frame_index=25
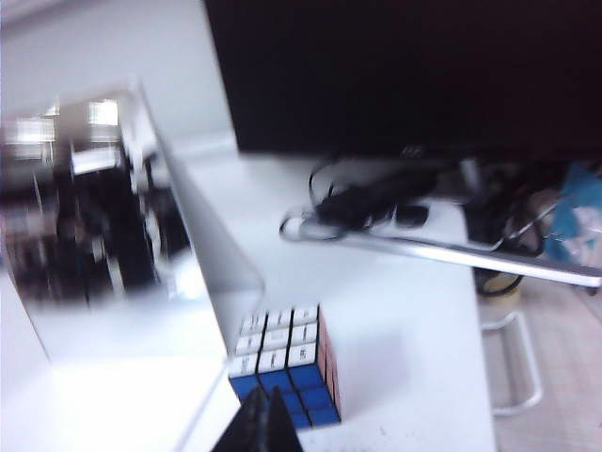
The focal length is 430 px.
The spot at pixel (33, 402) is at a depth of 0.375 m.
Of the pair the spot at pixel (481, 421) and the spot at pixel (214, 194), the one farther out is the spot at pixel (214, 194).
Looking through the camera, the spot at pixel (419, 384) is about 0.287 m away.
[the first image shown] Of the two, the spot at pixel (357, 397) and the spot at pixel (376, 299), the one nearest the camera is the spot at pixel (357, 397).
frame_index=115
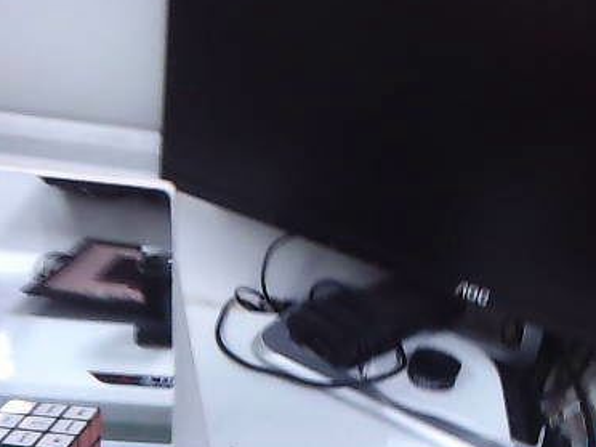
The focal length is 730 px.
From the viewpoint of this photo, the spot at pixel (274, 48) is 0.498 m away.
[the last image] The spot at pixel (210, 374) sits 0.538 m from the camera.
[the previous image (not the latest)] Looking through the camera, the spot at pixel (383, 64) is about 0.406 m away.
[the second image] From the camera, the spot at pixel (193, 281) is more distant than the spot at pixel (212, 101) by 0.106 m.
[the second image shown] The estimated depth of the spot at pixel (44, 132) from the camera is 0.658 m.
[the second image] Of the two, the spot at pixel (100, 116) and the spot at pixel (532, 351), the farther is the spot at pixel (100, 116).
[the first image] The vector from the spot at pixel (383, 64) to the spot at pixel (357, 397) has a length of 0.295 m.
